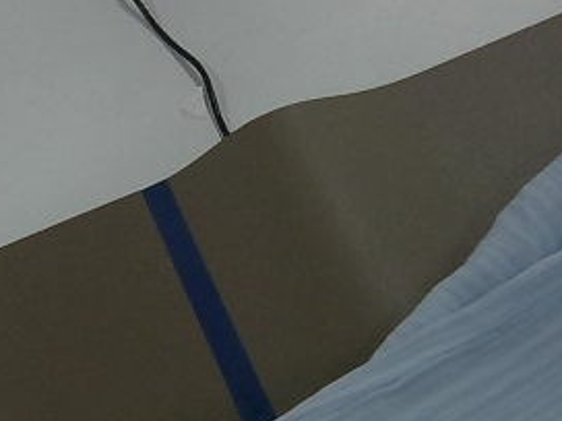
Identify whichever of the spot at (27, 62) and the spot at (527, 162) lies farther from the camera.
The spot at (27, 62).
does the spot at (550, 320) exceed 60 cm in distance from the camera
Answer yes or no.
No.
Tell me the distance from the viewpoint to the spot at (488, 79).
36.6 cm.
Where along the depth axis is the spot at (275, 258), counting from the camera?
32.9 cm.
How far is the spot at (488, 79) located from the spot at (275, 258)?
10.7 cm.
